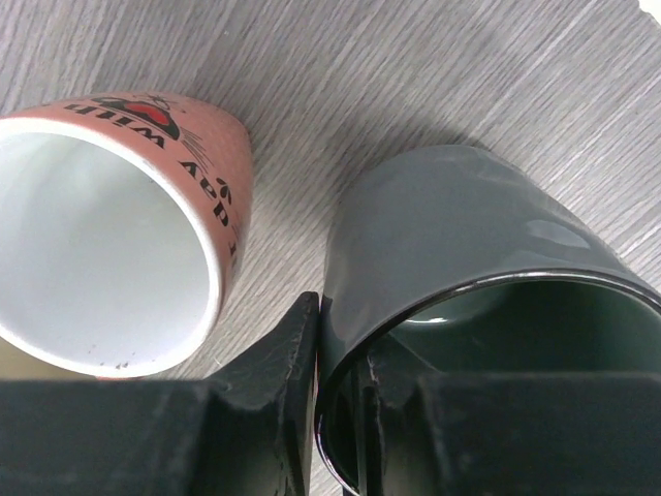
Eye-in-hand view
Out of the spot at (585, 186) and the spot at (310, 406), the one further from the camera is the spot at (585, 186).
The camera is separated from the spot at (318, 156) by 17.9 cm.
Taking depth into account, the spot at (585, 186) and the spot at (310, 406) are 14.3 cm apart.
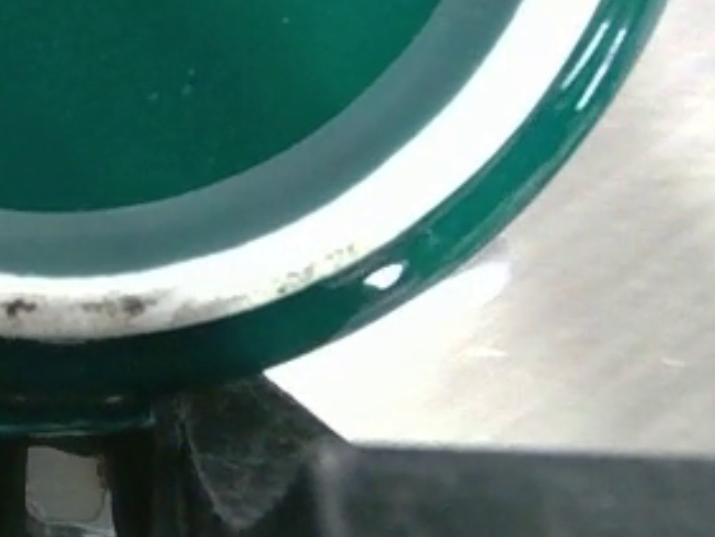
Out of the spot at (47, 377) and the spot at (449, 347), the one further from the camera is the spot at (449, 347).
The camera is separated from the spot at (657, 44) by 37.8 cm.
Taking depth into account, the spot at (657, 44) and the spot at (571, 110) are 29.4 cm apart.
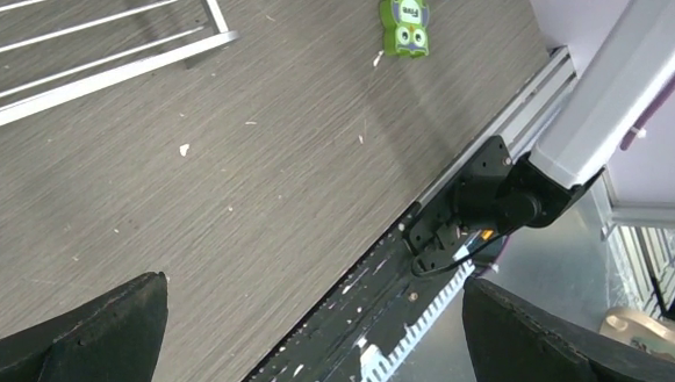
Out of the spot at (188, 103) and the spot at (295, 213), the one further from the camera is the spot at (295, 213).
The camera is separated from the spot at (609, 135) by 42.6 cm.
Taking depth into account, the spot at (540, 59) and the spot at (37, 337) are 73.7 cm apart.
